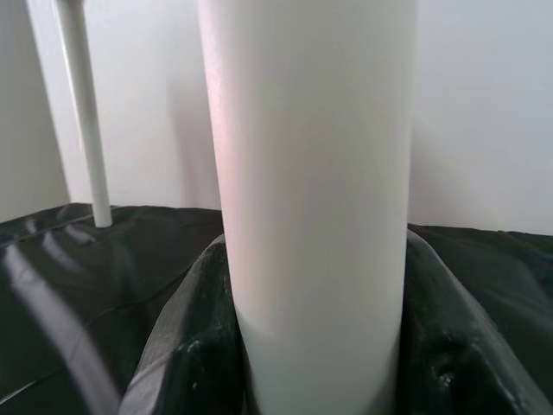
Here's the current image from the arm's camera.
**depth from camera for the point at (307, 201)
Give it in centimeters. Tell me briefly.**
The estimated depth of the point at (307, 201) from the camera is 5.5 centimeters.

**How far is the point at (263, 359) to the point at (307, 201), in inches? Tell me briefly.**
A string stretched from the point at (263, 359) to the point at (307, 201) would measure 1.1 inches.

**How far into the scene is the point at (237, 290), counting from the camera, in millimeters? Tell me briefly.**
The distance between the lens and the point at (237, 290) is 61 millimeters.

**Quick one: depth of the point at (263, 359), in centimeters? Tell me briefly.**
The distance between the lens and the point at (263, 359) is 6.0 centimeters.

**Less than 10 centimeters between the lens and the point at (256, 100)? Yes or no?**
Yes.

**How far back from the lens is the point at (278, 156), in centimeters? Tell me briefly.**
The distance between the lens and the point at (278, 156) is 5.6 centimeters.

